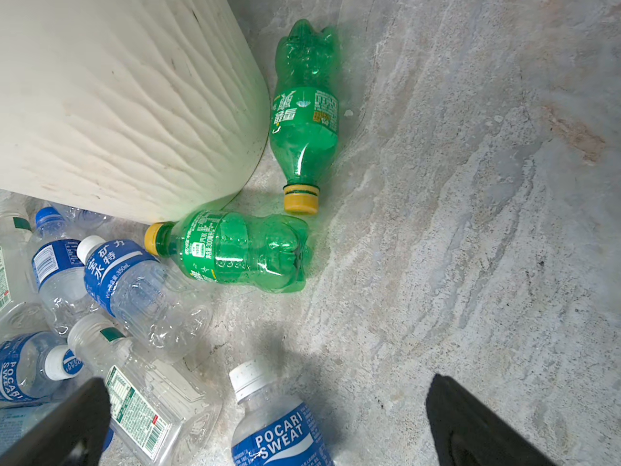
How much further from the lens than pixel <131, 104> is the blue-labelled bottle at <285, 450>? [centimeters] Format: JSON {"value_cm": 4.2}
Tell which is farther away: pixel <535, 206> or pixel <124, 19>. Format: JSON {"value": "pixel <535, 206>"}
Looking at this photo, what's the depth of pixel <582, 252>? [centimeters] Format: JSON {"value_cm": 25.1}
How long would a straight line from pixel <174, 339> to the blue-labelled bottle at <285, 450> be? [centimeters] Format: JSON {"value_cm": 12.1}
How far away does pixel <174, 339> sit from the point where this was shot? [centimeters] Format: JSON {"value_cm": 27.0}
